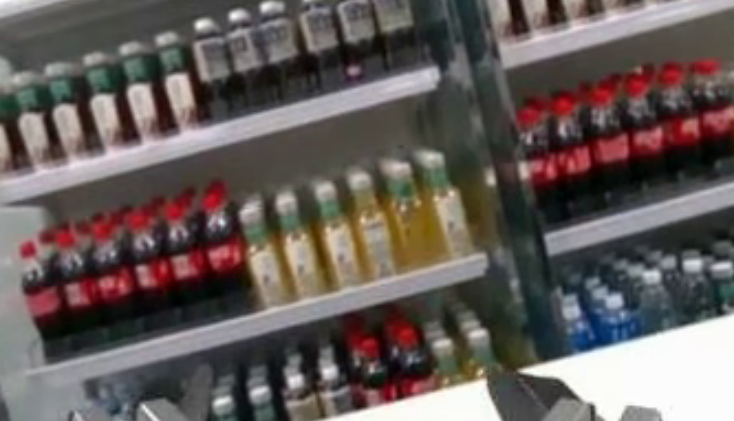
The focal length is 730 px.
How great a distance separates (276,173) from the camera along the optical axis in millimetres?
1621

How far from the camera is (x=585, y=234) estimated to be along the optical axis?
1351mm

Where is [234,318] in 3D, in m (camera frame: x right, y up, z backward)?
(-0.241, -0.194, -1.294)

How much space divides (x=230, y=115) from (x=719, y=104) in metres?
0.919

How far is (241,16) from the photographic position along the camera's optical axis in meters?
1.347

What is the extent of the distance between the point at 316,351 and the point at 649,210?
701 mm

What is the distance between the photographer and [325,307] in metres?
1.316

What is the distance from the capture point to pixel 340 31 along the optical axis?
1.350 metres

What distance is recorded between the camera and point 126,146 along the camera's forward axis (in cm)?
133.1

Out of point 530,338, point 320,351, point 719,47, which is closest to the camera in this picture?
point 530,338

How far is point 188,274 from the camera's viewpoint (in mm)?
1307

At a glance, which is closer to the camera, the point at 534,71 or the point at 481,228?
the point at 481,228

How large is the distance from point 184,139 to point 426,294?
1.952 feet

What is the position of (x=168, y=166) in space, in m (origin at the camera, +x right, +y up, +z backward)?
(-0.444, 0.098, -1.581)

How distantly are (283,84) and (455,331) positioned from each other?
596mm

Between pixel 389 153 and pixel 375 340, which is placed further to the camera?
pixel 389 153

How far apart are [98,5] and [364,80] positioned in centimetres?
55.9

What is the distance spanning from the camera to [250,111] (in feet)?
4.405

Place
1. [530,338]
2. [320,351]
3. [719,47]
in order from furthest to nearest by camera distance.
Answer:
[719,47]
[320,351]
[530,338]

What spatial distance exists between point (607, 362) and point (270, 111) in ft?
2.922

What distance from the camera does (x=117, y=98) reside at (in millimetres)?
1340

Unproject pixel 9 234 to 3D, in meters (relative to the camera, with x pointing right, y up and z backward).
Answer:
(-0.691, -0.047, -1.343)

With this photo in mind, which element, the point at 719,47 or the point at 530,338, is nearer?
the point at 530,338
